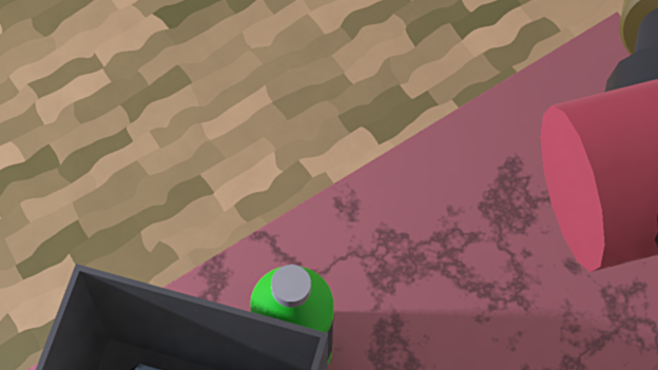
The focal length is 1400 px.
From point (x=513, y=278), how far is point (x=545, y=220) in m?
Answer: 0.06 m.
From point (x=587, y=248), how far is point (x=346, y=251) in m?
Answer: 0.42 m.
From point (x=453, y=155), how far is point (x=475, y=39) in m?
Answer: 0.86 m.
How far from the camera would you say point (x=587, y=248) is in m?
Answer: 0.86 m.
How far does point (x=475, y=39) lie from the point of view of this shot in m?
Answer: 2.12 m.
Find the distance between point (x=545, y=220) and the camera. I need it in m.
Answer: 1.26 m.
